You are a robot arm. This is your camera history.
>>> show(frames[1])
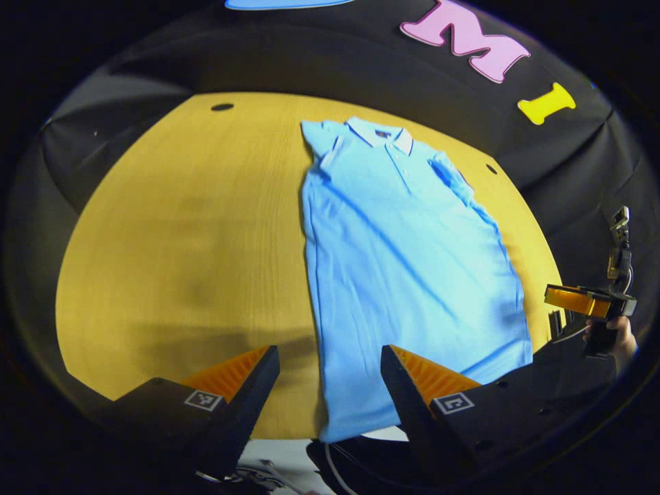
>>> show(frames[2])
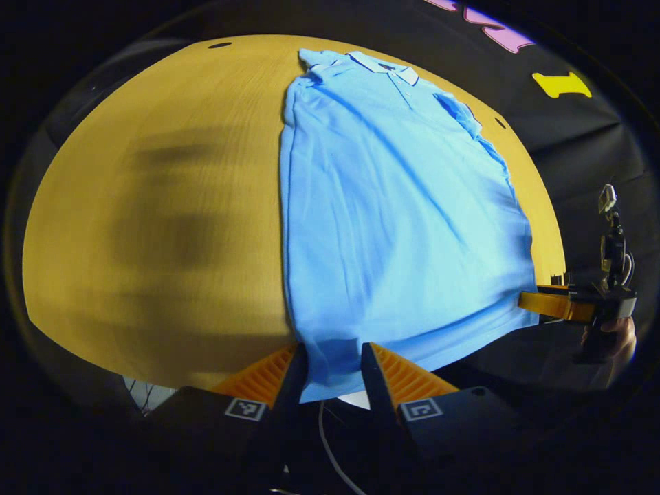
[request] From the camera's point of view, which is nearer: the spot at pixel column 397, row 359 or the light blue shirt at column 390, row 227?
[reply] Looks like the spot at pixel column 397, row 359.
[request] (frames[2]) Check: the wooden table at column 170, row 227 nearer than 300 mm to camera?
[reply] yes
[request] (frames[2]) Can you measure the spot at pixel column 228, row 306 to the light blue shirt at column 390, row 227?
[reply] About 135 mm apart.
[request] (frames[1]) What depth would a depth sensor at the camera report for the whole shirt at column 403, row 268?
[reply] The depth is 248 mm.
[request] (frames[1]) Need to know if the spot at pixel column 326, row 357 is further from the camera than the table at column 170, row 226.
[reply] no
